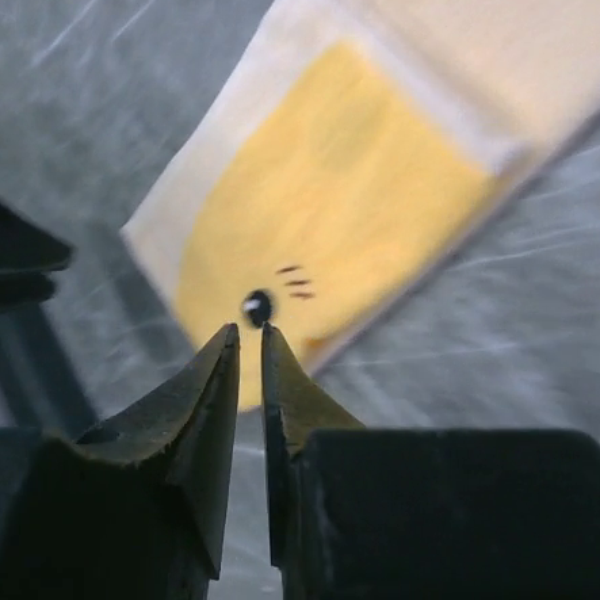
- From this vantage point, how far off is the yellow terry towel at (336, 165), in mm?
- Close to 220mm.
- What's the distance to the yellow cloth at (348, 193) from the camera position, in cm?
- 21.7cm or so.
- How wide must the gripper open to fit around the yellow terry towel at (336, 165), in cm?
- About 17.1cm.
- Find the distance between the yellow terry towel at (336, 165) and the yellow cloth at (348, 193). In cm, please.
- Roughly 1.3cm in a straight line.
